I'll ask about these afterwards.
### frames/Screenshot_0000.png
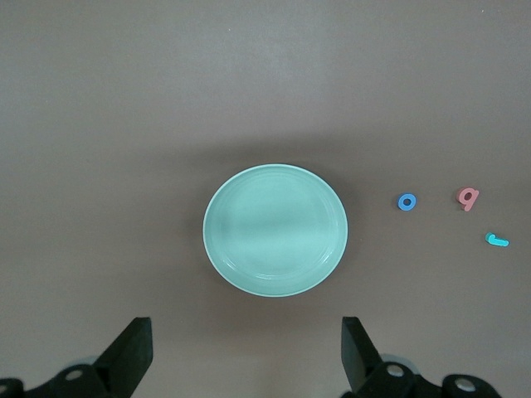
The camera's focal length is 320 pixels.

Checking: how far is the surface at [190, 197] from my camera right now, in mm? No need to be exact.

Approximately 449 millimetres

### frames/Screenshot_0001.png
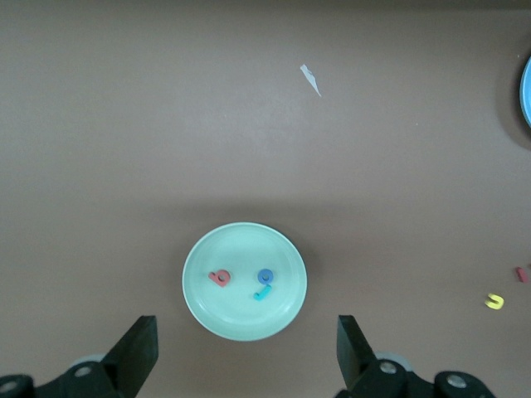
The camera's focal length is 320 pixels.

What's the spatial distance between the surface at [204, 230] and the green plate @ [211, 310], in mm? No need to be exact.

Approximately 135 millimetres

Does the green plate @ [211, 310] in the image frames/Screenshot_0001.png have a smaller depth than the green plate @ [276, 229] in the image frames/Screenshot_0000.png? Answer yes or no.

No

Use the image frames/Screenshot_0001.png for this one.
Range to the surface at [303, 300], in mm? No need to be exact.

Approximately 512 millimetres

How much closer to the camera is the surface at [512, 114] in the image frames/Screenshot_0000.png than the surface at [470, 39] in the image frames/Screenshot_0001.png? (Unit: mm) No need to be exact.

76 millimetres

